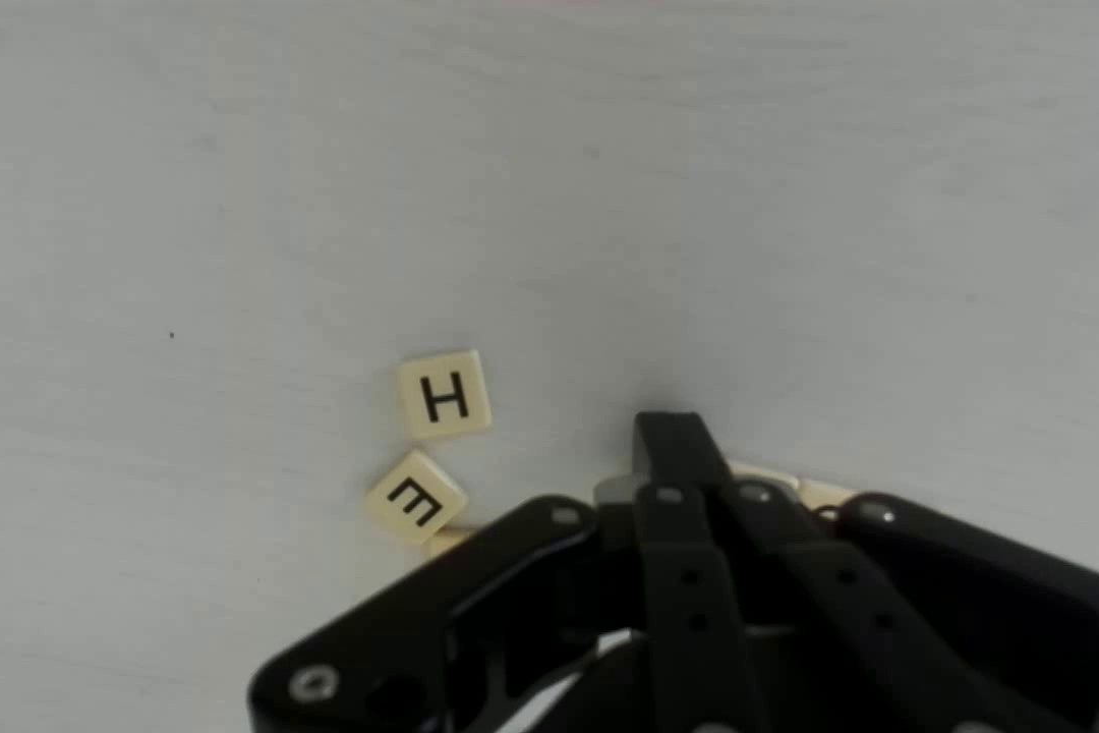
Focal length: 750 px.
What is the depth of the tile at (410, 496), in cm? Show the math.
True size ≈ 1.9 cm
Endpoints: (387, 473), (442, 528)
Size in the image = √((442 - 387)² + (528 - 473)²) = 78 px
Depth = focal length × true size / size in the image = 750 × 1.9 / 78 = 18.3 cm
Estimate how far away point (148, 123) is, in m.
0.155
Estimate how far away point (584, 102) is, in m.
0.152
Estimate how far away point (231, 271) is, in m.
0.164
